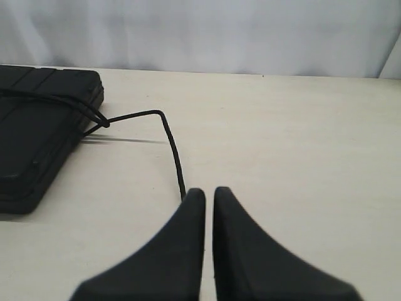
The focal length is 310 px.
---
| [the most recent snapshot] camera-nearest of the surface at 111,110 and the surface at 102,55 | the surface at 111,110 |
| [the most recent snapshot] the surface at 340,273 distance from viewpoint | 309 mm |
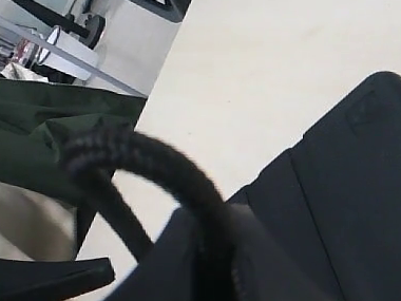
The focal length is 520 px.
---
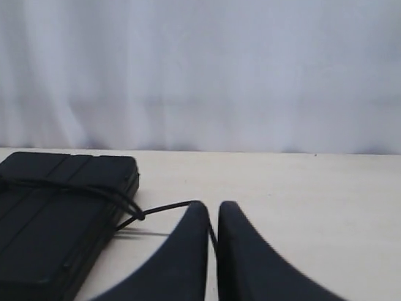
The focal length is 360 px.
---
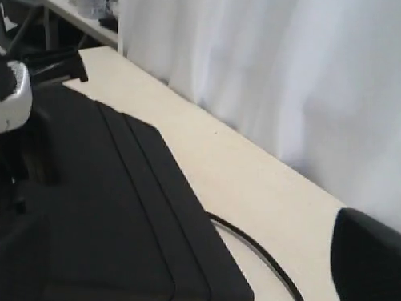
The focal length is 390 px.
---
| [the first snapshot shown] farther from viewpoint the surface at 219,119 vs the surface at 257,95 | the surface at 257,95 |
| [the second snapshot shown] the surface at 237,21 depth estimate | 527 mm |
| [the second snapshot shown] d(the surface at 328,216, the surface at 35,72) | 2826 mm |
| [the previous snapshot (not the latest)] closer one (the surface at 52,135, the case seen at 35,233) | the case seen at 35,233 |
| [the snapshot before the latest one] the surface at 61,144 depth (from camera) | 789 mm |
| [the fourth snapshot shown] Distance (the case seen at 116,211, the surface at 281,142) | 361 mm |
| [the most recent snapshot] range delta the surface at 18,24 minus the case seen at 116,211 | 1057 mm |
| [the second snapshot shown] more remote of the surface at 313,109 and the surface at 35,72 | the surface at 35,72 |
